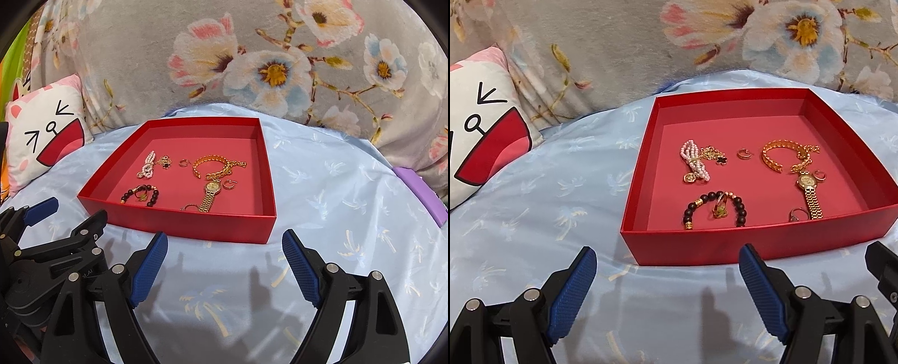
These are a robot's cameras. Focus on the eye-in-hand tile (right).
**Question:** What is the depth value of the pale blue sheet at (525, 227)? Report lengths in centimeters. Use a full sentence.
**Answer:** The distance between the lens and the pale blue sheet at (525, 227) is 22.8cm.

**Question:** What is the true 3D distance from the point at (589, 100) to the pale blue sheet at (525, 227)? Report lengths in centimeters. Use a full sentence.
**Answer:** The point at (589, 100) and the pale blue sheet at (525, 227) sit about 32.0cm from each other.

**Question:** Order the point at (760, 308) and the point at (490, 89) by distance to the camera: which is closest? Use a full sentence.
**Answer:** Comparing the point at (760, 308) with the point at (490, 89), the nearer to the camera is the point at (760, 308).

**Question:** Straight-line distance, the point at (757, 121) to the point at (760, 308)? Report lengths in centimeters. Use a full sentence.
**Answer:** The distance of the point at (757, 121) from the point at (760, 308) is about 29.1cm.

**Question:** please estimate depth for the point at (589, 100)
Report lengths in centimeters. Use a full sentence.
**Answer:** The image puts the point at (589, 100) at a depth of 44.8cm.

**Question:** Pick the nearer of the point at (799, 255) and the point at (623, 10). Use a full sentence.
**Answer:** Comparing the point at (799, 255) and the point at (623, 10), the smaller distance from the camera belongs to the point at (799, 255).

